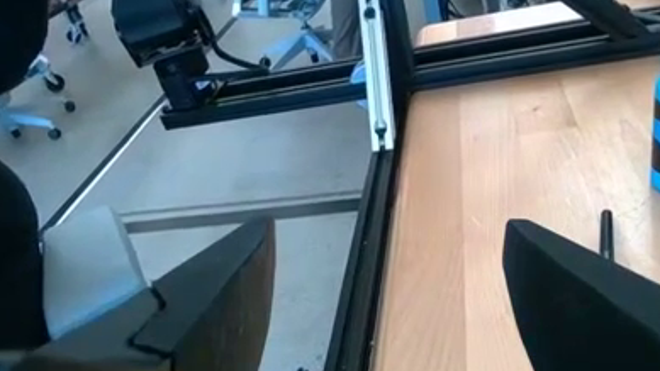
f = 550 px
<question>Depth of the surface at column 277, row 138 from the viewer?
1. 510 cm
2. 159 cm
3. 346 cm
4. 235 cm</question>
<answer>4.</answer>
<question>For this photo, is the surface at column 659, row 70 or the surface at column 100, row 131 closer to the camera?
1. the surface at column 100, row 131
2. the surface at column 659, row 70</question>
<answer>2.</answer>
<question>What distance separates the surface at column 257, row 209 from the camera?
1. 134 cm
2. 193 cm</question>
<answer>2.</answer>
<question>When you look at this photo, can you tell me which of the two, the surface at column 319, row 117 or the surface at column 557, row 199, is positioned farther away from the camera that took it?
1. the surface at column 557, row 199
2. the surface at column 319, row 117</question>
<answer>2.</answer>
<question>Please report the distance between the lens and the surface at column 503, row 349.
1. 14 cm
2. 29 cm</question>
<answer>2.</answer>
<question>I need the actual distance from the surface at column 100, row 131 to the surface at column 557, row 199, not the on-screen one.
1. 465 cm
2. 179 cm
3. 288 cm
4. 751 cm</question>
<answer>3.</answer>
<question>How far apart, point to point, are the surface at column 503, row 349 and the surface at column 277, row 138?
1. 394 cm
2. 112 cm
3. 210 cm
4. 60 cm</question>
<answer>3.</answer>
